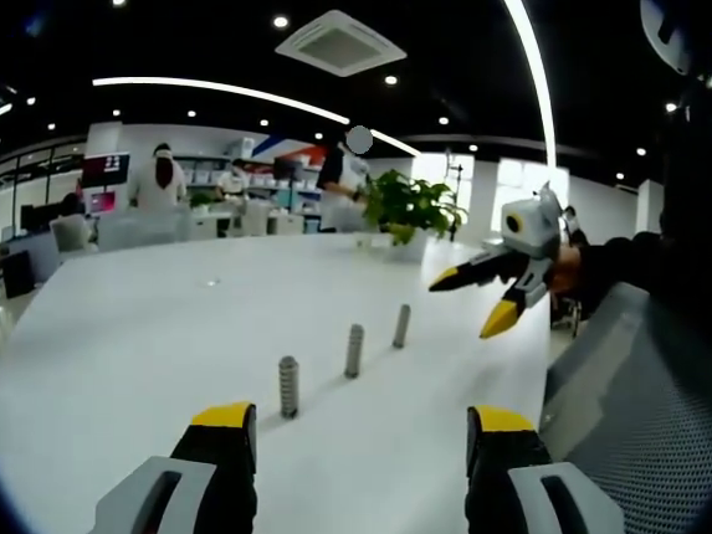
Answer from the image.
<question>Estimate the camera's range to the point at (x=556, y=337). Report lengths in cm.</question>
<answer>233.3 cm</answer>
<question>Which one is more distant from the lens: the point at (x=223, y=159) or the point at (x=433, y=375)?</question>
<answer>the point at (x=223, y=159)</answer>
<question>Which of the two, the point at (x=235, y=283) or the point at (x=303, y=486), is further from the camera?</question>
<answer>the point at (x=235, y=283)</answer>
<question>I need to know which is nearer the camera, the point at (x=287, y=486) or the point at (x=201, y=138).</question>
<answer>the point at (x=287, y=486)</answer>
